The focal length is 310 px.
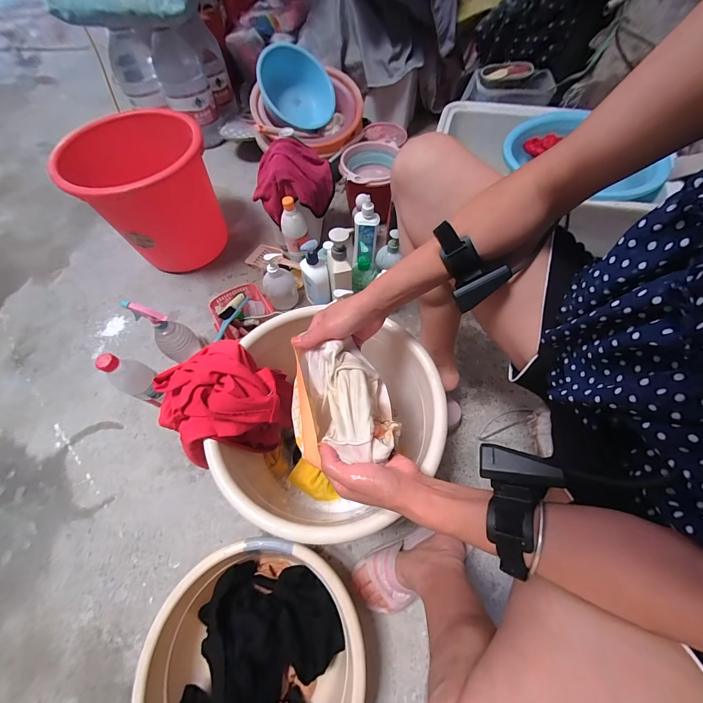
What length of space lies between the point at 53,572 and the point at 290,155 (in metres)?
1.005

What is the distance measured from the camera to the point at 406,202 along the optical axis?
0.404m

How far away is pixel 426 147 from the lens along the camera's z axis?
1.232 ft

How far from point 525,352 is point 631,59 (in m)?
0.989

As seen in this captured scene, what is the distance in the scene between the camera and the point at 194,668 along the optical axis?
0.489 meters

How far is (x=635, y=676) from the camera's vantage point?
0.621 ft

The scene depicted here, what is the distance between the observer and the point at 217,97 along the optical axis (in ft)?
3.926

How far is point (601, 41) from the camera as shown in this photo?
0.854 meters

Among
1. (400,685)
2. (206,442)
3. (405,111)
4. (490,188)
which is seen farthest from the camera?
(405,111)

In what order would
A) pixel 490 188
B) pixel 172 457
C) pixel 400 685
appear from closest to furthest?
pixel 490 188 < pixel 400 685 < pixel 172 457

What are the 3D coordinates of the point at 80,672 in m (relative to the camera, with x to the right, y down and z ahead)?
(-0.456, 0.540, 0.518)

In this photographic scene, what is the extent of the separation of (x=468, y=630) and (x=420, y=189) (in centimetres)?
47.7

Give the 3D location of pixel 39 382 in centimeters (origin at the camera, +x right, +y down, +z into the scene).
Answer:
(-79.1, 8.0, 78.0)

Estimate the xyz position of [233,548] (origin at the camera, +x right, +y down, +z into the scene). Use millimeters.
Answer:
(-193, 322, 503)

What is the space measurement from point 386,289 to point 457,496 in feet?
0.770

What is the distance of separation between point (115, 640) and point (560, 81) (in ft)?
5.632

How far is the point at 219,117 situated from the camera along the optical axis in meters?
1.193

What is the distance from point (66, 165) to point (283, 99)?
668 mm

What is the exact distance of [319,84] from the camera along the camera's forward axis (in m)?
1.045

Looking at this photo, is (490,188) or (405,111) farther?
(405,111)

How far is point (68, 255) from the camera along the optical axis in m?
0.988

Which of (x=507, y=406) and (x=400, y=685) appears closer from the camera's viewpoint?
(x=400, y=685)

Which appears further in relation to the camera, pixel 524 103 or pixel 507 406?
pixel 524 103
